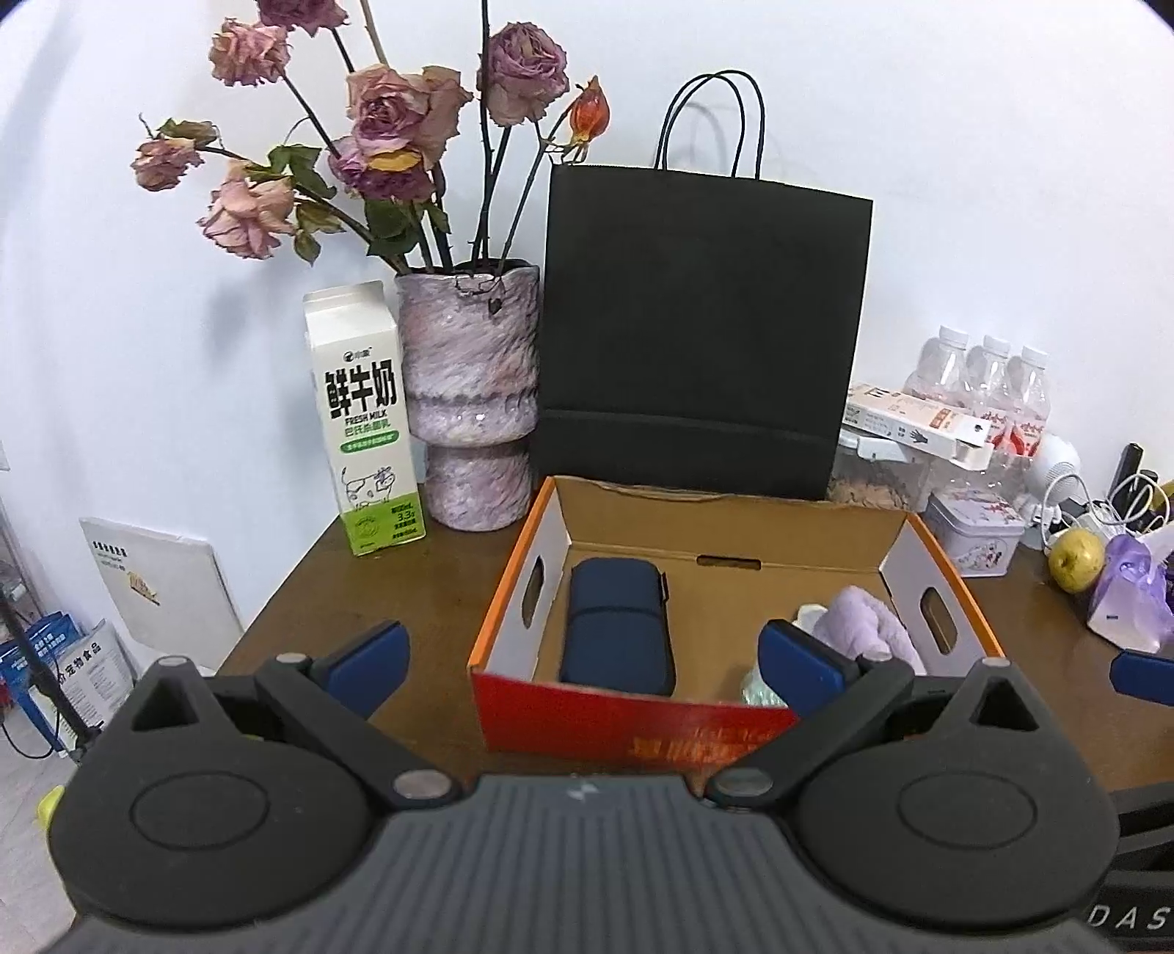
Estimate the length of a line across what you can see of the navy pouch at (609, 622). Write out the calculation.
Physical size ~ 6.9 cm
Opposite edges: (567, 618), (667, 629)
Size in the image = sqrt((667 - 567)**2 + (629 - 618)**2) = 101 px
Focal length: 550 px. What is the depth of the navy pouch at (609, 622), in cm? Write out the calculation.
Distance from the camera = focal length * physical size / size in the image = 550 * 6.9 / 101 = 37.6 cm
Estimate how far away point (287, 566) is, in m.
0.71
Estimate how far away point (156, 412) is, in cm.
61.3
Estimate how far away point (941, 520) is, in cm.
45.5
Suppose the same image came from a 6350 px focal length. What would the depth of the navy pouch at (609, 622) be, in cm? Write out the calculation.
Distance from the camera = focal length * physical size / size in the image = 6350 * 6.9 / 101 = 433.8 cm
